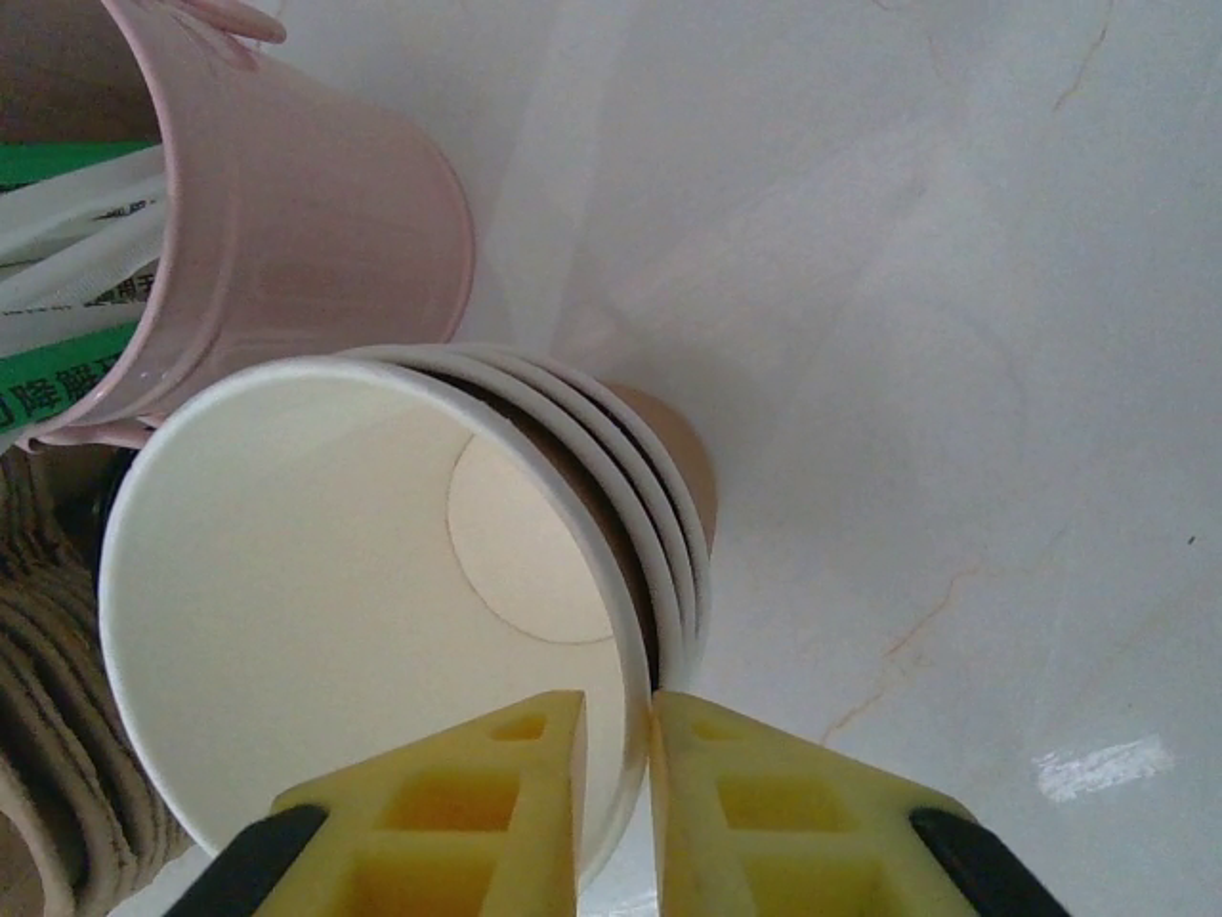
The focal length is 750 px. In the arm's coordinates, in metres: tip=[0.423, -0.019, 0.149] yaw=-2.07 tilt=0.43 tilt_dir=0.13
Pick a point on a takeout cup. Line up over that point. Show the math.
Takeout cup: pixel (325, 612)
Going straight down, the gripper lands at: (734, 519)
Error right in the picture: about -0.071 m
Error up in the picture: about -0.004 m
Picture right, in the arm's axes = (cos(yaw), sin(yaw)) = (cos(-2.07), sin(-2.07)) = (-0.479, -0.878)
Picture up, in the arm's axes = (-sin(yaw), cos(yaw)) = (0.878, -0.479)
Move = error right * picture right + error up * picture up = -0.071 * (-0.479, -0.878) + (-0.004) * (0.878, -0.479) = (0.030, 0.064) m
Target = tip + move = (0.423, -0.019) + (0.030, 0.064) = (0.453, 0.045) m
Length of the move = sqrt(0.030^2 + 0.064^2) = 0.071 m
Lined up before the move (within 0.02 m)? 0.071 >= 0.02, so no
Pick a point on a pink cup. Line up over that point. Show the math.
Pink cup: pixel (325, 232)
Going straight down, the gripper lands at: (734, 519)
Error right in the picture: about -0.081 m
Error up in the picture: about 0.074 m
Picture right, in the arm's axes = (cos(yaw), sin(yaw)) = (cos(-2.07), sin(-2.07)) = (-0.479, -0.878)
Picture up, in the arm's axes = (-sin(yaw), cos(yaw)) = (0.878, -0.479)
Move = error right * picture right + error up * picture up = -0.081 * (-0.479, -0.878) + 0.074 * (0.878, -0.479) = (0.104, 0.036) m
Target = tip + move = (0.423, -0.019) + (0.104, 0.036) = (0.527, 0.017) m
Length of the move = sqrt(0.104^2 + 0.036^2) = 0.110 m
Lined up before the move (within 0.02 m)? 0.110 >= 0.02, so no
